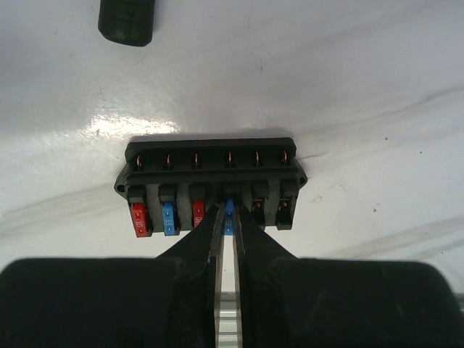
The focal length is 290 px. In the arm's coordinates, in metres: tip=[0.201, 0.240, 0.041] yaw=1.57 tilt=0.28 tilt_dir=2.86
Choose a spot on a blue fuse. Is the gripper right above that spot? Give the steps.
Blue fuse: pixel (168, 206)
Spot straight below the gripper: (223, 210)
Gap right in the picture ≈ -0.028 m
Gap up in the picture ≈ 0.002 m
Picture right, in the arm's axes = (cos(yaw), sin(yaw)) = (cos(1.57), sin(1.57)) = (0.001, 1.000)
Picture up, in the arm's axes = (-sin(yaw), cos(yaw)) = (-1.000, 0.001)
Move = gap right × picture right + gap up × picture up = -0.028 × (0.001, 1.000) + 0.002 × (-1.000, 0.001) = (-0.002, -0.028) m
New position = tip + move = (0.201, 0.240) + (-0.002, -0.028) = (0.199, 0.212) m
Distance to move = √((-0.002)² + (-0.028)²) = 0.028 m
Lined up (within 0.02 m)? 0.028 ≥ 0.02, so no
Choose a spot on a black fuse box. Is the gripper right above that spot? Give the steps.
Black fuse box: pixel (179, 177)
Spot straight below the gripper: (223, 210)
Gap right in the picture ≈ -0.021 m
Gap up in the picture ≈ 0.016 m
Picture right, in the arm's axes = (cos(yaw), sin(yaw)) = (cos(1.57), sin(1.57)) = (0.001, 1.000)
Picture up, in the arm's axes = (-sin(yaw), cos(yaw)) = (-1.000, 0.001)
Move = gap right × picture right + gap up × picture up = -0.021 × (0.001, 1.000) + 0.016 × (-1.000, 0.001) = (-0.016, -0.021) m
New position = tip + move = (0.201, 0.240) + (-0.016, -0.021) = (0.185, 0.219) m
Distance to move = √((-0.016)² + (-0.021)²) = 0.026 m
Lined up (within 0.02 m)? 0.026 ≥ 0.02, so no
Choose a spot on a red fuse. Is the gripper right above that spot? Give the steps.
Red fuse: pixel (139, 210)
Spot straight below the gripper: (223, 210)
Gap right in the picture ≈ -0.042 m
Gap up in the picture ≈ 0.002 m
Picture right, in the arm's axes = (cos(yaw), sin(yaw)) = (cos(1.57), sin(1.57)) = (0.001, 1.000)
Picture up, in the arm's axes = (-sin(yaw), cos(yaw)) = (-1.000, 0.001)
Move = gap right × picture right + gap up × picture up = -0.042 × (0.001, 1.000) + 0.002 × (-1.000, 0.001) = (-0.002, -0.042) m
New position = tip + move = (0.201, 0.240) + (-0.002, -0.042) = (0.199, 0.198) m
Distance to move = √((-0.002)² + (-0.042)²) = 0.042 m
Lined up (within 0.02 m)? 0.042 ≥ 0.02, so no
